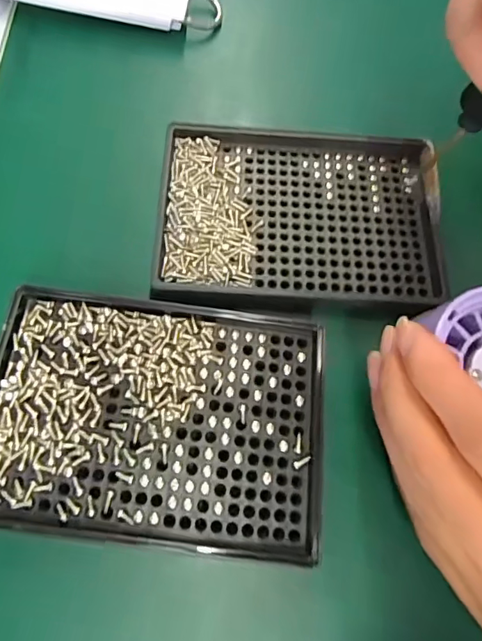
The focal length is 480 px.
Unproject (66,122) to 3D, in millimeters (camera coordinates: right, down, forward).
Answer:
(-115, -132, 287)

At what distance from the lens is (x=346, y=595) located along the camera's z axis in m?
0.26

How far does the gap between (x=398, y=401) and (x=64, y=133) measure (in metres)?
0.25

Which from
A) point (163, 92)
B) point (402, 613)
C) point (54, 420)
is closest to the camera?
point (54, 420)

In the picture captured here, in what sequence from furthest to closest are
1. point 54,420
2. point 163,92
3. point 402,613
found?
point 163,92, point 402,613, point 54,420

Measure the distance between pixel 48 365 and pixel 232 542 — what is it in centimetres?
10.0

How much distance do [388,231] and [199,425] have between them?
0.13 m

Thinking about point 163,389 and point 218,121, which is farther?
point 218,121

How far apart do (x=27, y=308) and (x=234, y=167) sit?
4.76 inches

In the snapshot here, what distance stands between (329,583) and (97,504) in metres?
0.12

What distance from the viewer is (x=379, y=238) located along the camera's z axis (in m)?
0.24

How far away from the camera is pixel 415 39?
1.007ft

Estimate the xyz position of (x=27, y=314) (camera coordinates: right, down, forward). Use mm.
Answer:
(-95, -8, 217)

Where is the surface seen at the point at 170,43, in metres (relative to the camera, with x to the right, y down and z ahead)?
(-0.046, -0.181, 0.273)

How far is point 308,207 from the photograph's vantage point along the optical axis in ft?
0.80

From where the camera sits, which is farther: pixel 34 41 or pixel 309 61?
pixel 309 61

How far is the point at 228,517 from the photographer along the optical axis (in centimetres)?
21.4

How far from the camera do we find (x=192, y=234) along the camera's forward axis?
22.7cm

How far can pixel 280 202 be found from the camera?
242 mm

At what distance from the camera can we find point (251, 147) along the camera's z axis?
245mm

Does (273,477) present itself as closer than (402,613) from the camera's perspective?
Yes

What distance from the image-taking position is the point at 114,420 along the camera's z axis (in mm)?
215

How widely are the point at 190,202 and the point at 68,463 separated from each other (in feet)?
0.40
